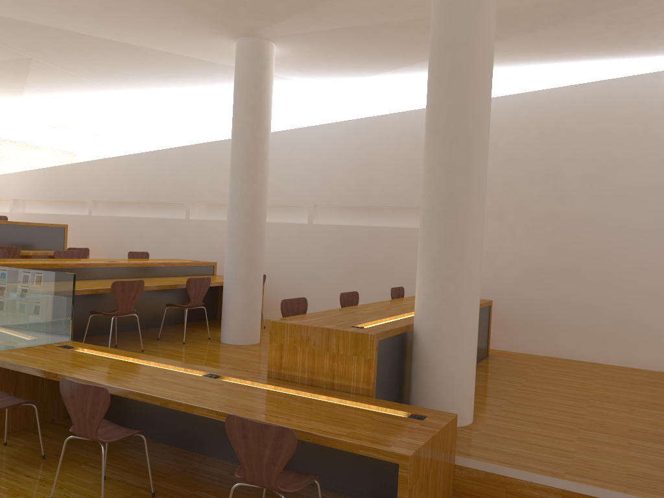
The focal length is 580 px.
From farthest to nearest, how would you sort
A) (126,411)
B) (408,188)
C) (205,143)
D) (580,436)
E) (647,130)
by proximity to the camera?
(205,143)
(408,188)
(647,130)
(126,411)
(580,436)

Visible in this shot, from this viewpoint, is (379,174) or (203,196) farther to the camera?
(203,196)

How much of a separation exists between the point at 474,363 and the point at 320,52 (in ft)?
13.4

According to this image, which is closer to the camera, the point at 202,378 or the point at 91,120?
the point at 202,378

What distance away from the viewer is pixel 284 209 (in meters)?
8.34

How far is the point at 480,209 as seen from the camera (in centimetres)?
373

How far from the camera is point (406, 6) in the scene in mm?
4956

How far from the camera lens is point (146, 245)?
30.5ft

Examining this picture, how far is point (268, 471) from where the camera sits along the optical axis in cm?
258

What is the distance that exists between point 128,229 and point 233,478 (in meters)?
6.73

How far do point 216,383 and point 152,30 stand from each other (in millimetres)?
4347

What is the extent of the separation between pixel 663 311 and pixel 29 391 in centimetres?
591

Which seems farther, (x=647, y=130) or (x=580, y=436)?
(x=647, y=130)

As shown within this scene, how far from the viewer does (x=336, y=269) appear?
768cm

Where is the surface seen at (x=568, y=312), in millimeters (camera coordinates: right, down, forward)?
(2601, 703, 6329)

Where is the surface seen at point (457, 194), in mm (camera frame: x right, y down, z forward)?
(801, -345, 3669)

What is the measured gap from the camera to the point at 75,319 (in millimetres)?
5931

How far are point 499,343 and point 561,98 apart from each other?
286 centimetres

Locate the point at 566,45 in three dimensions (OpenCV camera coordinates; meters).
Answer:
(2.32, -2.01, 5.68)

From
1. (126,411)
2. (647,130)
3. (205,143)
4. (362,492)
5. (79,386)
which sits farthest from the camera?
(205,143)

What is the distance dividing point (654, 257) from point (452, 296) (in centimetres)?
344

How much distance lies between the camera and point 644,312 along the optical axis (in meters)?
5.99

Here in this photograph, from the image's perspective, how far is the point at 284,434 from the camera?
252cm
